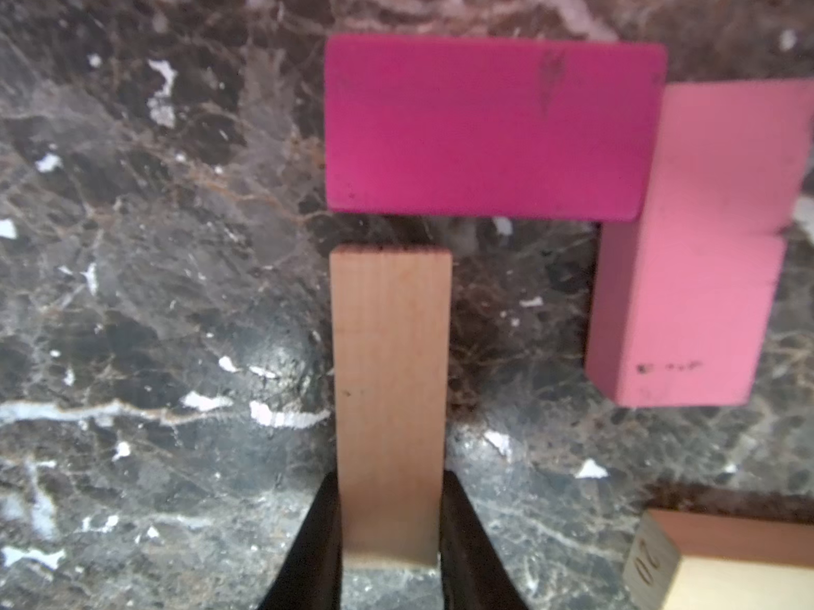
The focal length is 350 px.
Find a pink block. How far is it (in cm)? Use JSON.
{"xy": [687, 269], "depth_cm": 7.0}
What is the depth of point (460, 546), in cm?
6.8
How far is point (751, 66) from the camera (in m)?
0.07
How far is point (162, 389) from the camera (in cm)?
9.3
